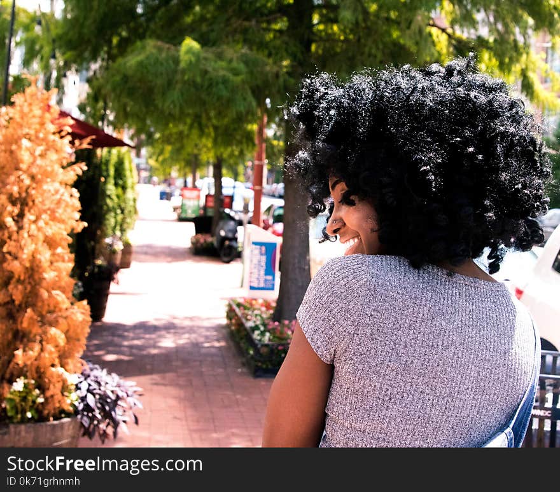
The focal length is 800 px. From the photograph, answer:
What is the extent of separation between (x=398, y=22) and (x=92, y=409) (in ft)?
17.0

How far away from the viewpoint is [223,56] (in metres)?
7.65

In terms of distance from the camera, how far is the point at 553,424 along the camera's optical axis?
338 cm

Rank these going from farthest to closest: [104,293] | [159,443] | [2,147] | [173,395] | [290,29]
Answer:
[104,293]
[290,29]
[173,395]
[159,443]
[2,147]

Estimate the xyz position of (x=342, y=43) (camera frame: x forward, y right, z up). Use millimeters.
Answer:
(8789, 690, 2231)

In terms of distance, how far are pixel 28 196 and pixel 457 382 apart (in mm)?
3795

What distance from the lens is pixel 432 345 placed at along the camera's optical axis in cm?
147

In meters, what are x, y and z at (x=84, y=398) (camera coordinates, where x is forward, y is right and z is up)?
(5.01, -1.22, -0.96)

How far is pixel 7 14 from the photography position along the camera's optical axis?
902 centimetres

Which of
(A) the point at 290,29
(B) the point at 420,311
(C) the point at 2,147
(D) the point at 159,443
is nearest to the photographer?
(B) the point at 420,311

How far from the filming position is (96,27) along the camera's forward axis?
8.87 m

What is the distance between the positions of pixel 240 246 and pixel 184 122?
1239 cm

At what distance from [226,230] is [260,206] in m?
5.80

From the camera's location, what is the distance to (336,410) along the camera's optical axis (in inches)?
59.4

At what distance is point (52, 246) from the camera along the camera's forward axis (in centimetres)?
488

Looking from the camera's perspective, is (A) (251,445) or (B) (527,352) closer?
(B) (527,352)

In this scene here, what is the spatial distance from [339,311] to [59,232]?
3.65 m

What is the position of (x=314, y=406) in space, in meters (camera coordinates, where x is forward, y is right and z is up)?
(1.53, 0.07, -0.31)

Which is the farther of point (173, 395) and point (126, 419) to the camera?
point (173, 395)

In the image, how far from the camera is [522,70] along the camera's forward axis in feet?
29.3

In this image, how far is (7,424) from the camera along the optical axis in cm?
465

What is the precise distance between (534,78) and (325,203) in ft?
26.0

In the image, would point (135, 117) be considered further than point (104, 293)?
No
